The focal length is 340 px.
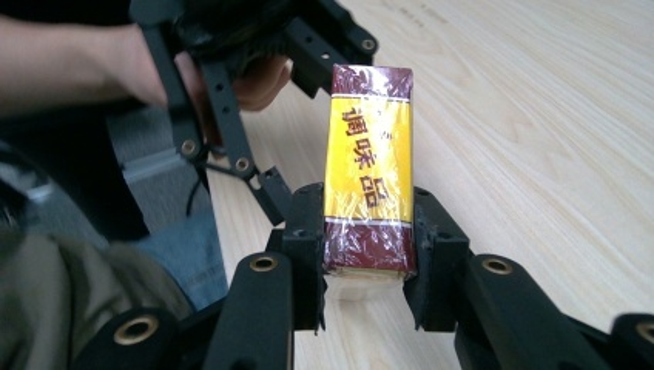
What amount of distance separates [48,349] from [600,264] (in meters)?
0.349

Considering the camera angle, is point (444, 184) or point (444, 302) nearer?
point (444, 302)

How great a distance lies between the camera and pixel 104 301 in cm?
26.2

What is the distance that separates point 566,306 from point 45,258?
1.197ft

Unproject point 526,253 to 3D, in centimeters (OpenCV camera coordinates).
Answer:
(12.3, 4.2, 20.5)

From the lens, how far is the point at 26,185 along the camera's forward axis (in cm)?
115.9

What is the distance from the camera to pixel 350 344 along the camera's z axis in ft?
0.616

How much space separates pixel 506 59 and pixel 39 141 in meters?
0.474

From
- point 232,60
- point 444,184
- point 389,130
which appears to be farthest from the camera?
point 444,184

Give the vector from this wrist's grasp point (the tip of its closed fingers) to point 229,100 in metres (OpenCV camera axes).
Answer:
(-0.050, -0.042, 0.029)

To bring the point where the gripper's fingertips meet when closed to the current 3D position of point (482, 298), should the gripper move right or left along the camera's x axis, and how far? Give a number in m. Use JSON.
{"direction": "right", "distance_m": 0.020}

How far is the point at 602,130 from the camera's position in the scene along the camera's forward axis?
0.255 m

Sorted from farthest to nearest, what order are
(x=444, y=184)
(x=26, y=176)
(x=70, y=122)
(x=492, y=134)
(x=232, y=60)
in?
(x=26, y=176) → (x=70, y=122) → (x=492, y=134) → (x=444, y=184) → (x=232, y=60)

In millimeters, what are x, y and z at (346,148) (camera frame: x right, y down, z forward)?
(5, -10, 91)

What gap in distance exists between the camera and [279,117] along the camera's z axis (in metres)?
0.311

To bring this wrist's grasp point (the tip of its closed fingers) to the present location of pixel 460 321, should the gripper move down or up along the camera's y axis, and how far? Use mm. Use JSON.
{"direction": "down", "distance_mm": 23}

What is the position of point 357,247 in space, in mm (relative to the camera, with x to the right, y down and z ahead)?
(7, 15, 82)

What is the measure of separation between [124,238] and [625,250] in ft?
1.766

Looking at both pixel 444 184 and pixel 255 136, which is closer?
pixel 444 184

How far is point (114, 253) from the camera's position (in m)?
0.336

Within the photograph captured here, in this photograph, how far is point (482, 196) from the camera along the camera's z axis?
0.234 m

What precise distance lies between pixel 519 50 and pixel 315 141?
0.225 metres

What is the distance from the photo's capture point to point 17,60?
0.243 meters

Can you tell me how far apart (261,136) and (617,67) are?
0.323 meters

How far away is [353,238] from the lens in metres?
0.083

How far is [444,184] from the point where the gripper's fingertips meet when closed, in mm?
153
